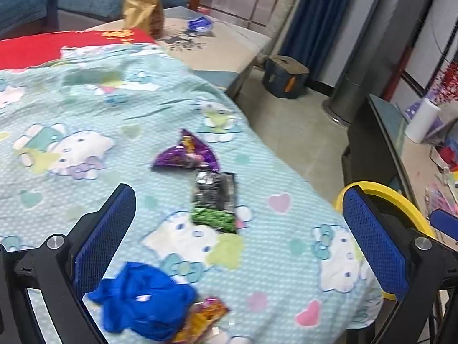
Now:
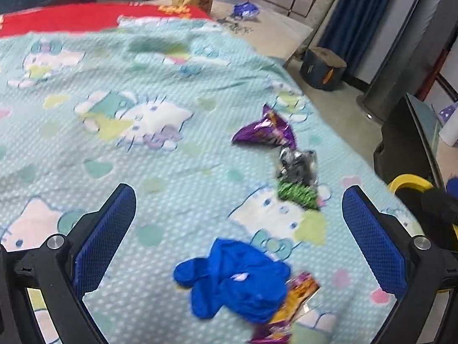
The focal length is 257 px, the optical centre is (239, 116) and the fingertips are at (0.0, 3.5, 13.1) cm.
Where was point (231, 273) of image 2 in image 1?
[134, 294]
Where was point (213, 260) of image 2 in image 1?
[118, 282]
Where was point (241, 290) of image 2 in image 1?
[138, 310]
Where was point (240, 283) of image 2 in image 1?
[140, 304]
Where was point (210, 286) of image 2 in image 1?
[116, 305]
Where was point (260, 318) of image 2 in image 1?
[156, 337]
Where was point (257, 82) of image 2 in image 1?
[183, 105]
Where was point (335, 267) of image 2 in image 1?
[250, 290]
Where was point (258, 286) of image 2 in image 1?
[152, 308]
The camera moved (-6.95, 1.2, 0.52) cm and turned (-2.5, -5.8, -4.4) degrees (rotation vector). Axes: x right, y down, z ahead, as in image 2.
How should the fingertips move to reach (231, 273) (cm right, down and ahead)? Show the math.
In image 1: (134, 294)
Lens distortion: too large to triangulate
Depth ≈ 15.8 cm
Right of the camera ≈ -0.6 cm
Down from the camera ≈ 11.1 cm
Offset = (right, down, depth) − fingertips = (-0.6, 11.1, 15.8) − (0.0, 3.5, 13.1) = (-0.6, 7.6, 2.7) cm
Between the fingers? no
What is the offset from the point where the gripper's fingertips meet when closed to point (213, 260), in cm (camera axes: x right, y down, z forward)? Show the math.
In image 1: (118, 282)
Lens distortion: too large to triangulate
Depth ≈ 16.2 cm
Right of the camera ≈ -1.9 cm
Down from the camera ≈ 10.2 cm
Offset = (right, down, depth) − fingertips = (-1.9, 10.2, 16.2) − (0.0, 3.5, 13.1) = (-1.9, 6.7, 3.1) cm
Between the fingers? no
